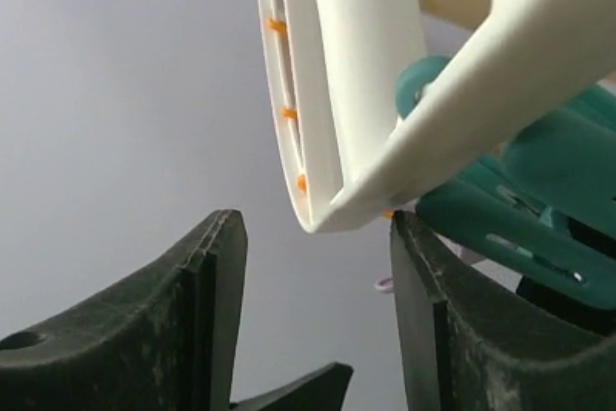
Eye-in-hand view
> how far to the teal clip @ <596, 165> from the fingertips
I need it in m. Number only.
0.066
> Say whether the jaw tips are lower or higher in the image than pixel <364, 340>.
higher
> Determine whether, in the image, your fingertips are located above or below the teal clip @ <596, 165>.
below
